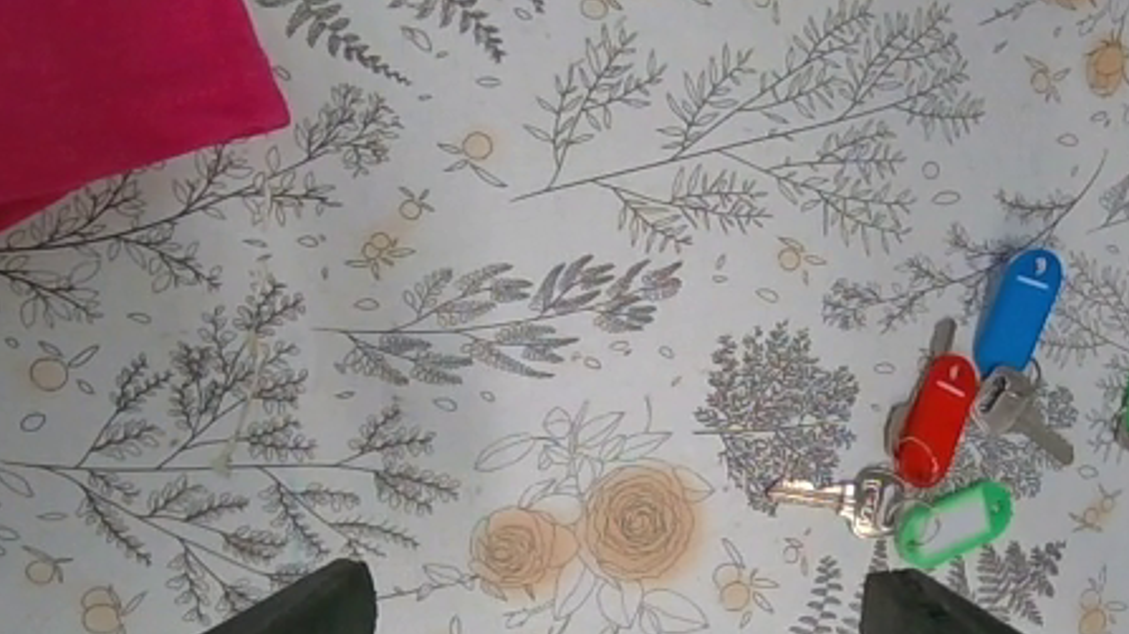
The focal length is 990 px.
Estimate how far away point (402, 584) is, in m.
0.301
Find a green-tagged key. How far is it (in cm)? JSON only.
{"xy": [950, 521], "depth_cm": 35.5}
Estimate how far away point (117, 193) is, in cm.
26.4
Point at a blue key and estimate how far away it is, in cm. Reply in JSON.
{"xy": [1016, 311], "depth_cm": 34.7}
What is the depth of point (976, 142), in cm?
34.3
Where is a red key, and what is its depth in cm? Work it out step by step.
Pixel: (933, 418)
Edges: (909, 485), (960, 355)
Apparent span = √((960 − 909)² + (485 − 355)²) = 140 px
True span ≈ 5.0 cm
Distance from the camera = focal length × true span / apparent span = 990 × 5.0 / 140 = 35.4 cm
